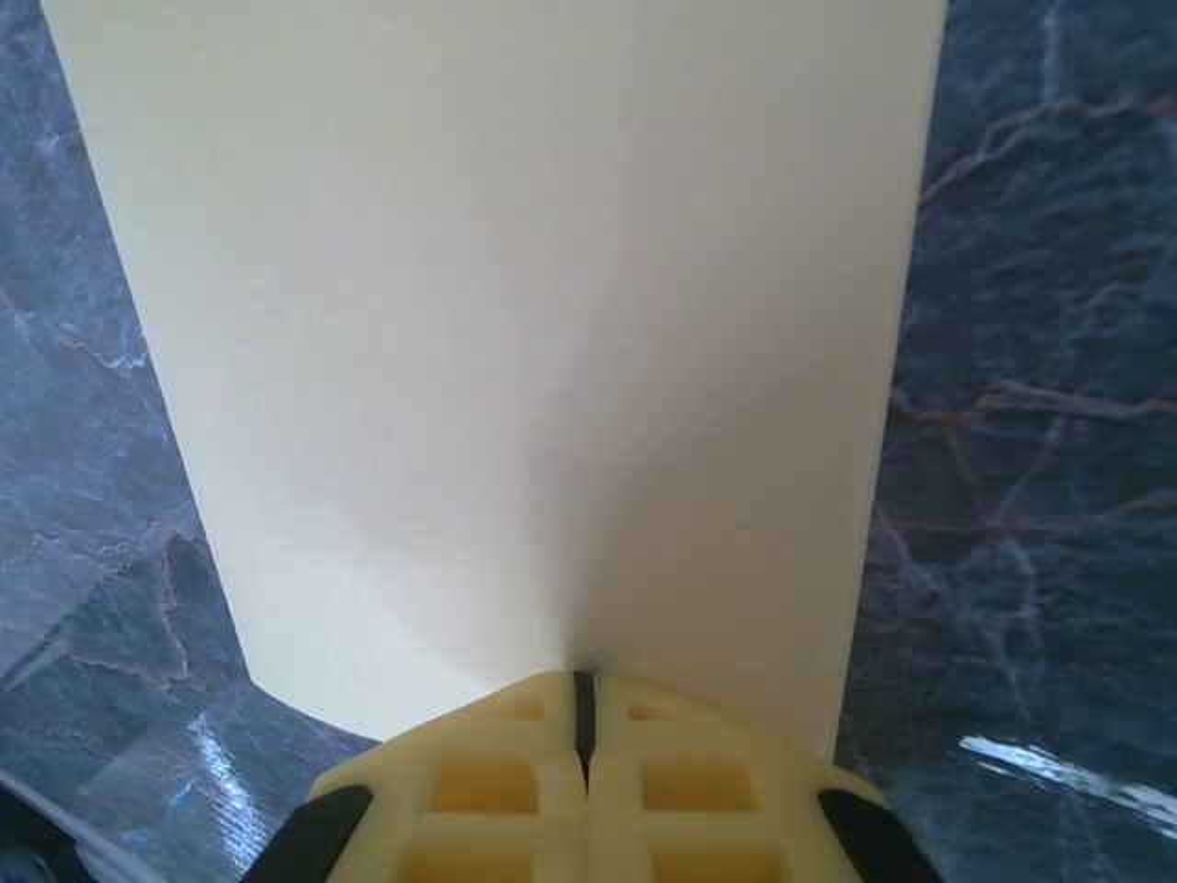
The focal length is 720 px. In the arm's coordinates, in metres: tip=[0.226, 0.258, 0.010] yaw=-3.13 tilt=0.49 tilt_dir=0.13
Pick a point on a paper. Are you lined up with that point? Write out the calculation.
Paper: at (515, 313)
Where the gripper would land: (598, 706)
Gap right in the picture: about -0.009 m
Gap up in the picture: about 0.052 m
Picture right, in the arm's axes = (cos(yaw), sin(yaw)) = (cos(-3.13), sin(-3.13)) = (-1.000, -0.012)
Picture up, in the arm's axes = (-sin(yaw), cos(yaw)) = (0.012, -1.000)
Move = gap right * picture right + gap up * picture up = -0.009 * (-1.000, -0.012) + 0.052 * (0.012, -1.000) = (0.010, -0.052) m
New position = tip + move = (0.226, 0.258) + (0.010, -0.052) = (0.236, 0.206) m
Length of the move = sqrt(0.010^2 + (-0.052)^2) = 0.053 m
Lined up (within 0.02 m)? 0.053 >= 0.02, so no
